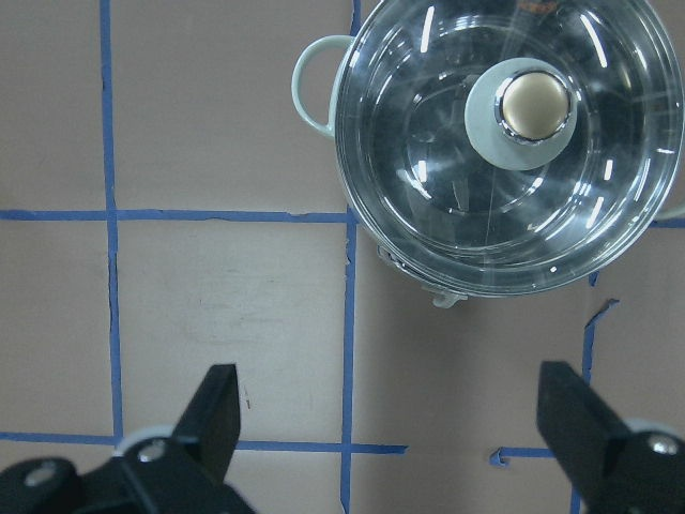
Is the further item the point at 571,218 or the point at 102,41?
the point at 102,41

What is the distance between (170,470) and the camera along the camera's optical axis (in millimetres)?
93

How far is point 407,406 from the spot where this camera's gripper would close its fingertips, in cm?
37.1

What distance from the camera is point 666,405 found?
1.646 ft

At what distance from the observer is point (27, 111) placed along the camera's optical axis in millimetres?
486

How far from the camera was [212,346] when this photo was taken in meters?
0.508

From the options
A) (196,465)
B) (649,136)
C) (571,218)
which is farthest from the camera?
(571,218)

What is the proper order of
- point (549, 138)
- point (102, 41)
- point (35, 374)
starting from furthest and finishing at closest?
point (35, 374)
point (102, 41)
point (549, 138)

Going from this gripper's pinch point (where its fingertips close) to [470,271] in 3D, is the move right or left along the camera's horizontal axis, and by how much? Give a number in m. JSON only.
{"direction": "right", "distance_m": 0.074}

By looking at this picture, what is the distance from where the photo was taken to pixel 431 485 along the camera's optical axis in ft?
1.698

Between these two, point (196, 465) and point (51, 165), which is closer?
point (196, 465)

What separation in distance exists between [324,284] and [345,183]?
0.172 metres

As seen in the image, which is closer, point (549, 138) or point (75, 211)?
point (549, 138)

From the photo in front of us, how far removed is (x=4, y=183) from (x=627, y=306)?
24.71 inches

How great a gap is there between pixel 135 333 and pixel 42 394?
121mm

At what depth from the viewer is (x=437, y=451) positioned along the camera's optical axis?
0.513 m

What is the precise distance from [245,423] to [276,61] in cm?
36.1

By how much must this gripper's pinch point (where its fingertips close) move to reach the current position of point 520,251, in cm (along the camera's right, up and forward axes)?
(12.1, 4.2, 23.2)

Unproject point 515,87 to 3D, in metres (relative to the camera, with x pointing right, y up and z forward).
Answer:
(0.093, 0.095, 0.284)

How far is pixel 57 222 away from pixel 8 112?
0.115m

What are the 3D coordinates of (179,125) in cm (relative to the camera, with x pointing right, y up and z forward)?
(-16.6, 12.5, 48.4)

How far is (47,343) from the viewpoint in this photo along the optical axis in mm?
512

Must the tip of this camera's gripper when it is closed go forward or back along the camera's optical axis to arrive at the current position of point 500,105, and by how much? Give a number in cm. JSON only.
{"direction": "forward", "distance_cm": 12.8}

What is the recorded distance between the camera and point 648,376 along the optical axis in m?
0.499

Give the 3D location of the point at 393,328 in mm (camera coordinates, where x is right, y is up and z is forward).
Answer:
(42, -73, 500)

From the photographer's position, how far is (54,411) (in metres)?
0.520

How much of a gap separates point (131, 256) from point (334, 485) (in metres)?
0.314
